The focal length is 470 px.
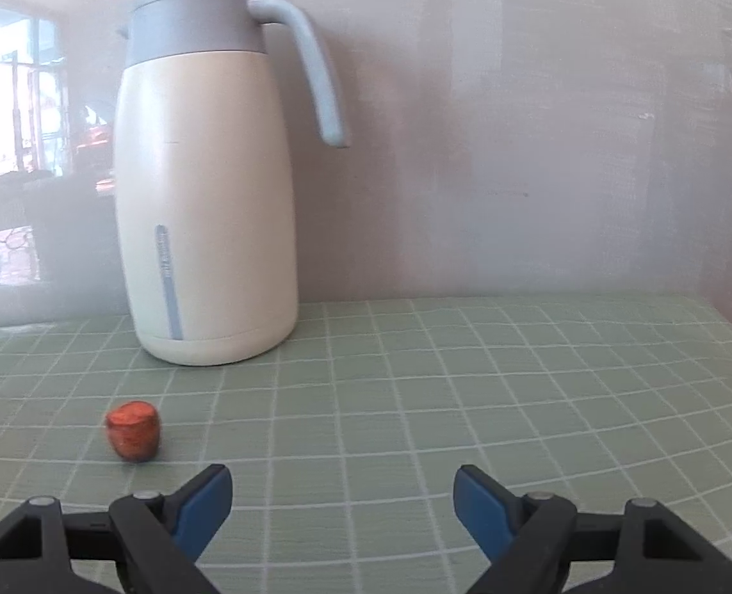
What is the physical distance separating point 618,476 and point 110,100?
0.464 m

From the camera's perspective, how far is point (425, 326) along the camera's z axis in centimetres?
36.1

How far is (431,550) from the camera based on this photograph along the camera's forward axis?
0.171 meters

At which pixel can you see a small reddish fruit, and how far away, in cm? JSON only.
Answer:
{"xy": [134, 430], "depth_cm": 20.3}

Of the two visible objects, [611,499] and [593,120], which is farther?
[593,120]

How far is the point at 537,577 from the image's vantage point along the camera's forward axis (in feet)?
0.195

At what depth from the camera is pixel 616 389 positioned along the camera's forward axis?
28.2 cm

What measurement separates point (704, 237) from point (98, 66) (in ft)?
2.106

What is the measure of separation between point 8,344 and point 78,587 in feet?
1.289

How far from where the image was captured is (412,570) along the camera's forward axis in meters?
0.161

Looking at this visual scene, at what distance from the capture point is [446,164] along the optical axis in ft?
1.328

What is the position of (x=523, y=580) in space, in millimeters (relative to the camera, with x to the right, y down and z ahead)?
(24, 41, 59)

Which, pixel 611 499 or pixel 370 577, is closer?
pixel 370 577

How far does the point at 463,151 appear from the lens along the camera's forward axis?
402 millimetres

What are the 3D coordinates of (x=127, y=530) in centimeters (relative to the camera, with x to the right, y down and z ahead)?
(-4.2, 3.9, 6.8)

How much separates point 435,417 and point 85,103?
38.8 centimetres

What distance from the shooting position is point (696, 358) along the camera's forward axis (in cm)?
32.4

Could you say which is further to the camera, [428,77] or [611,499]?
[428,77]
